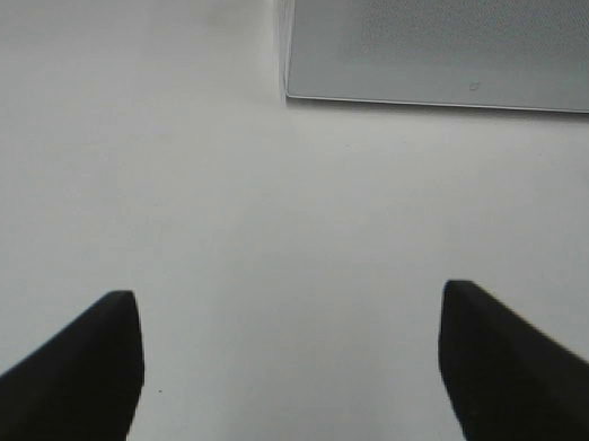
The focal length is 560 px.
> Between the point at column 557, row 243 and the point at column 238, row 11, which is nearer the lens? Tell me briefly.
Closer: the point at column 557, row 243
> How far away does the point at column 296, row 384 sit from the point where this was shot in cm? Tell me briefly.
It's roughly 37.9 cm from the lens.
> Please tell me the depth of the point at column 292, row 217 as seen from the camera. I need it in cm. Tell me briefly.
Approximately 46.5 cm.
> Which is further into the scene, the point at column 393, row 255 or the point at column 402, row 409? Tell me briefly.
That's the point at column 393, row 255.
